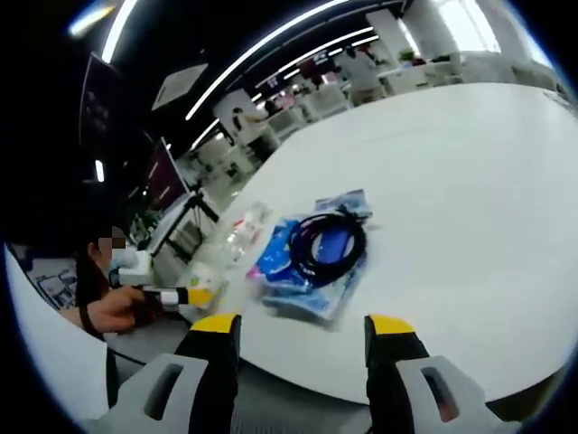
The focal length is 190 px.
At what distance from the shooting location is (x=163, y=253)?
1381mm

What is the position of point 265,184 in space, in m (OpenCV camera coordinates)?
(-0.120, -0.146, 0.679)

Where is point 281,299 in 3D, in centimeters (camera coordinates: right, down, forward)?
(-2.1, 9.5, 22.8)

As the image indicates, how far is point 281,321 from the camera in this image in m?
0.24

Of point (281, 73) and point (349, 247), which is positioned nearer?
point (349, 247)

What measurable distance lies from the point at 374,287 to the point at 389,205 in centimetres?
14.1

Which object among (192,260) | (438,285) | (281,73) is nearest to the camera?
(438,285)

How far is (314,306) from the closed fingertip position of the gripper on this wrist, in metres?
0.09

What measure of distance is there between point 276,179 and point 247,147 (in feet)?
11.19

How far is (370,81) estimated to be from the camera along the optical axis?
2019 mm

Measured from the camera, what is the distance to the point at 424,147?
32.8cm

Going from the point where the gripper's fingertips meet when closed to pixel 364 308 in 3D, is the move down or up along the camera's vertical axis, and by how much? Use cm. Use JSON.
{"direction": "down", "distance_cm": 3.9}

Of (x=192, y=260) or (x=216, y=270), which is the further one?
(x=192, y=260)

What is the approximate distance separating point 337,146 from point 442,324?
22.51 inches

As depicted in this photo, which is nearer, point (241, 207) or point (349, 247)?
point (349, 247)

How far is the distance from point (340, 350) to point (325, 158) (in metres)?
0.51

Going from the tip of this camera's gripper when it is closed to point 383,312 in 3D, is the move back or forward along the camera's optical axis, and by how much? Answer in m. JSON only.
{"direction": "forward", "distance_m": 0.047}

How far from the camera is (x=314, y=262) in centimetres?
25.2

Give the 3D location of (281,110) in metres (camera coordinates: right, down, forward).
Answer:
(-0.264, -1.811, 2.626)

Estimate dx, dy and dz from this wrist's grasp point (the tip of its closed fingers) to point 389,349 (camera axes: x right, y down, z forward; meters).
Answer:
(0.025, -0.006, -0.070)

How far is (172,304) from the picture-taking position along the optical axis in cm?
25.6

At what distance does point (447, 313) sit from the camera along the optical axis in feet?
0.42

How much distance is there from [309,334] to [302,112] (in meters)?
3.27

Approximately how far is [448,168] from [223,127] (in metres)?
5.23

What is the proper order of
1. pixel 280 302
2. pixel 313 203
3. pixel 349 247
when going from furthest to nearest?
1. pixel 313 203
2. pixel 349 247
3. pixel 280 302

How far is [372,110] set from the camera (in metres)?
0.71

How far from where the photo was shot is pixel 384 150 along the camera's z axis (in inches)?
16.13
